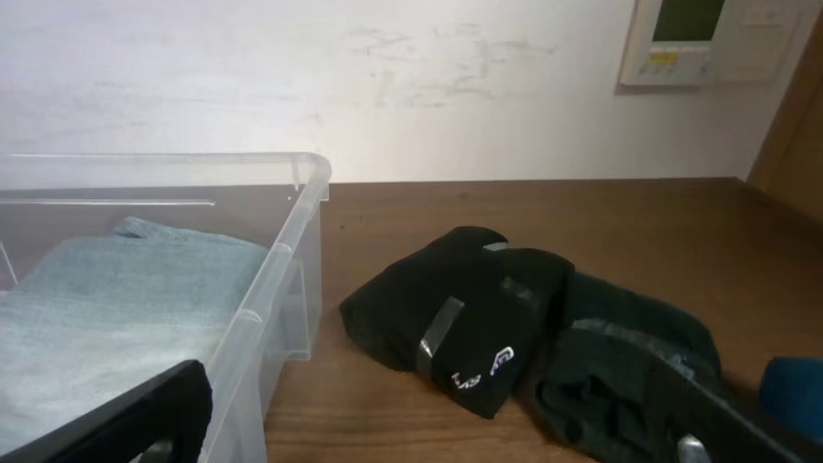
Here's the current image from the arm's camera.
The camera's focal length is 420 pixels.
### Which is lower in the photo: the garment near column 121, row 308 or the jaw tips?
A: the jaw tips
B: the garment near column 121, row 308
A

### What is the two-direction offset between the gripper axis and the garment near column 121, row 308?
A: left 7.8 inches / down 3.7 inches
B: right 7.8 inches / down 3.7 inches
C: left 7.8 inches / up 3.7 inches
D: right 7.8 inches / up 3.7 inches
A

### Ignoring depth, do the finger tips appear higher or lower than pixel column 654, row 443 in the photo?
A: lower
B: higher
B

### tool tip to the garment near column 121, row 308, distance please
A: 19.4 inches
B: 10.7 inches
B

